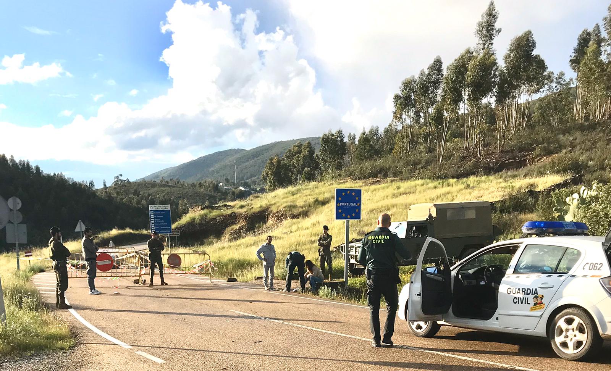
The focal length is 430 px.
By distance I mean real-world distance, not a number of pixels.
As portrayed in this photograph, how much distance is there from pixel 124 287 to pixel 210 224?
31.4 m

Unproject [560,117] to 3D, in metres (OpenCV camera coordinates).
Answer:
(38.16, -10.19, 64.12)

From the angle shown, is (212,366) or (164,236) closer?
(212,366)

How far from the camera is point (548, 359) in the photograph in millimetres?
5336

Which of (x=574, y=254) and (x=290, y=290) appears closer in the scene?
(x=574, y=254)

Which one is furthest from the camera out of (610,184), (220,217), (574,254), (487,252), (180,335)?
(220,217)

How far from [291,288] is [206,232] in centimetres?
3346

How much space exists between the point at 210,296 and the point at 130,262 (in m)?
14.3

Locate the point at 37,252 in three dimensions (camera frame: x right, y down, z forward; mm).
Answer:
(-21165, 5287, 33844)

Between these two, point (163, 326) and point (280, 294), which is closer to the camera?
point (163, 326)

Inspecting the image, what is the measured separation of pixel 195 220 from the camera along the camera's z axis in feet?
154

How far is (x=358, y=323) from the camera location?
8.16 meters

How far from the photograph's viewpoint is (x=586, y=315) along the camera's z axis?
4.88 metres

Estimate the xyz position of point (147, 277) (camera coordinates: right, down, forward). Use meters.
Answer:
(-6.82, 3.97, 18.53)

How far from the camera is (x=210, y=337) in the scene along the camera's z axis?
24.2 ft

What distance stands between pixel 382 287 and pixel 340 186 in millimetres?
43887

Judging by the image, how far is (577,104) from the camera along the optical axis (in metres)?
59.4

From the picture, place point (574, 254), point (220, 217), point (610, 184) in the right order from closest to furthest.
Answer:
point (574, 254) < point (610, 184) < point (220, 217)

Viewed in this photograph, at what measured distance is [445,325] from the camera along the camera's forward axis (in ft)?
22.8

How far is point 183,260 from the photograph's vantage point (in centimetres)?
2642

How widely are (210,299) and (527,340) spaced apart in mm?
8120

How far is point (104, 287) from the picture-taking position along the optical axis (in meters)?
15.0

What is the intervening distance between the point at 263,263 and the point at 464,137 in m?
45.7
